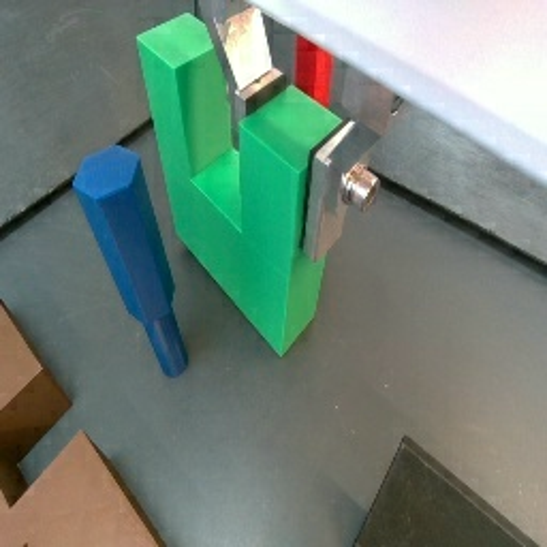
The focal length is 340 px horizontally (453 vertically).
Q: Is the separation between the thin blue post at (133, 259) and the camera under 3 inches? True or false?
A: false
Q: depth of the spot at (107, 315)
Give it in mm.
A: 206 millimeters.
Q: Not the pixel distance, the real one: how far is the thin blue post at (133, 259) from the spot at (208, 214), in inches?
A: About 3.0 inches apart.
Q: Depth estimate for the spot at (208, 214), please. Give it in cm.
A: Its depth is about 19.5 centimeters.
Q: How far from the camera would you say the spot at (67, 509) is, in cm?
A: Somewhere near 12.5 centimeters.
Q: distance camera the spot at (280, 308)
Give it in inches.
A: About 7.0 inches from the camera.
